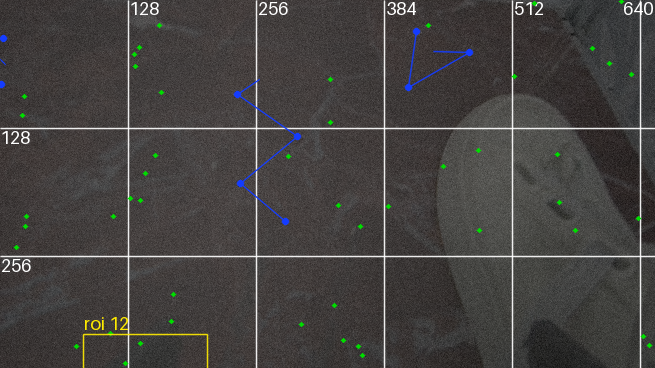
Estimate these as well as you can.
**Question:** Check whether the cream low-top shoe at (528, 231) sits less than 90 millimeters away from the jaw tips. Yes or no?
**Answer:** No.

